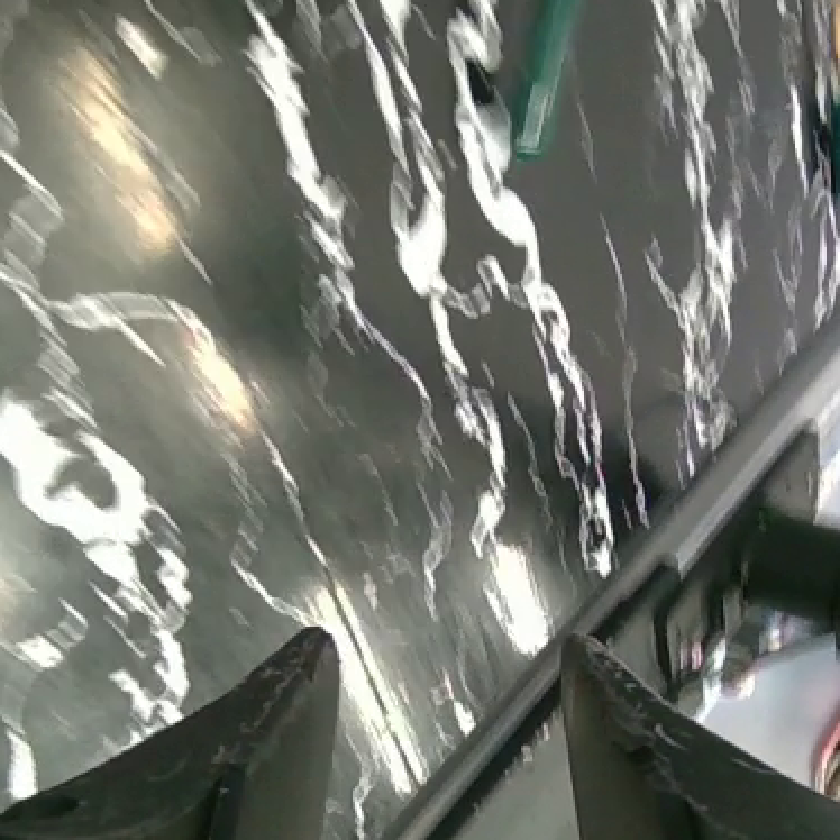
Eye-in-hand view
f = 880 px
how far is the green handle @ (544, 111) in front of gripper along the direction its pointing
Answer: 22.6 centimetres.
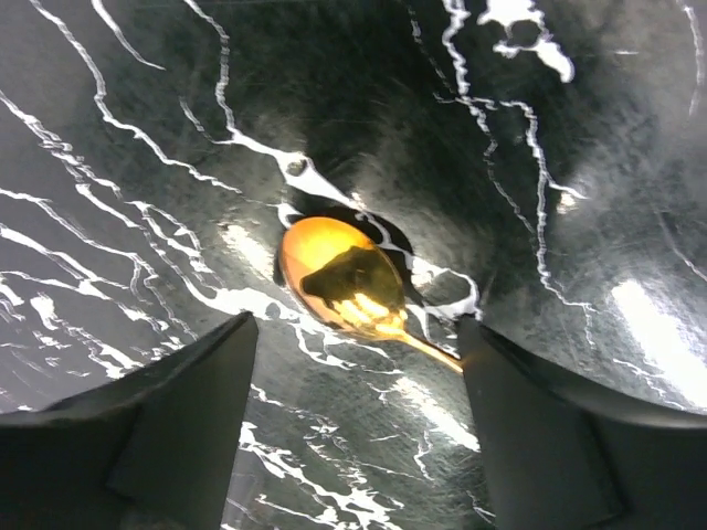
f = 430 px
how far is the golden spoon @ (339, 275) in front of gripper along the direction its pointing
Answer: 0.6 centimetres.
